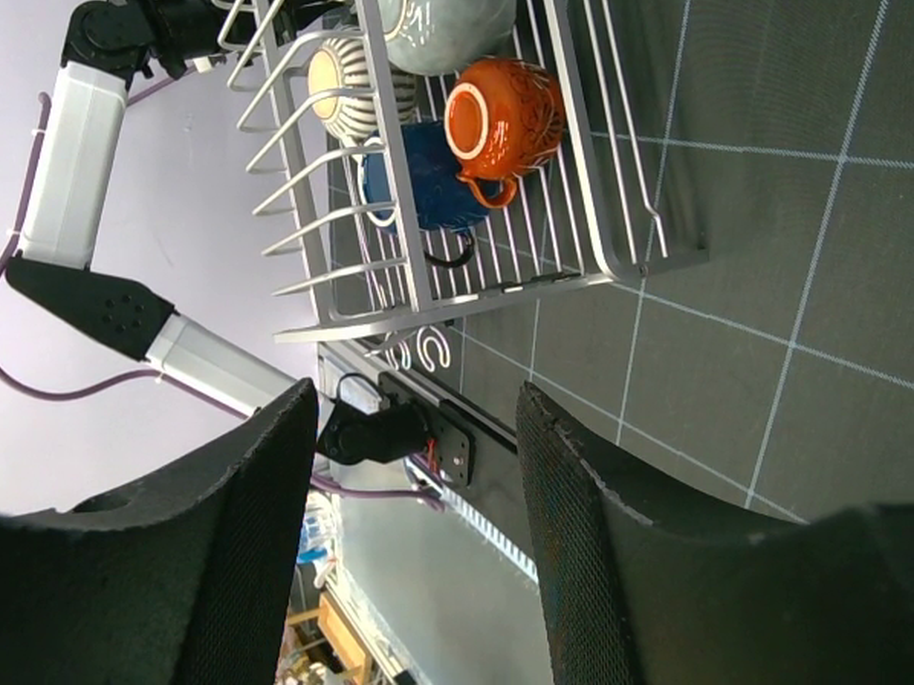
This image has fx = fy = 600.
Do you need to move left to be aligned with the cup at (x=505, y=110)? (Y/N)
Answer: N.
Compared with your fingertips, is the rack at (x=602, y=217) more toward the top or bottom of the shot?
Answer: Top.
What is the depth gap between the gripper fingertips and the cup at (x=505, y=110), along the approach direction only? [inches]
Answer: 10.7
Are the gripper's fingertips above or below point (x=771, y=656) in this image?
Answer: Above.
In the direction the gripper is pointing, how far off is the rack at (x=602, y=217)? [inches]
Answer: 7.3
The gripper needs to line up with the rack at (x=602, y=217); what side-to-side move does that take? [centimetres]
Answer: 10.4 to the right
